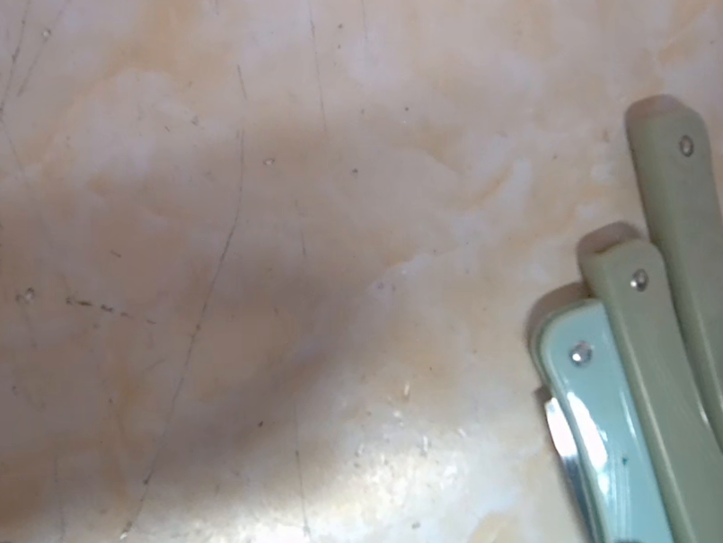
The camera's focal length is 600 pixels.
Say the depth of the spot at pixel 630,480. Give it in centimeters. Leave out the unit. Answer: 17.6
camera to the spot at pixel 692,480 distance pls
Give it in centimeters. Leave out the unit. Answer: 18.2
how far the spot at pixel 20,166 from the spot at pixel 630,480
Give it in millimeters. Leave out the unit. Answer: 174
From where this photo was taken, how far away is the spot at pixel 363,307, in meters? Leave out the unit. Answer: 0.159
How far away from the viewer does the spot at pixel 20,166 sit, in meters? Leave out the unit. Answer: 0.131
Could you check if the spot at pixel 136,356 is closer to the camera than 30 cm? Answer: Yes.
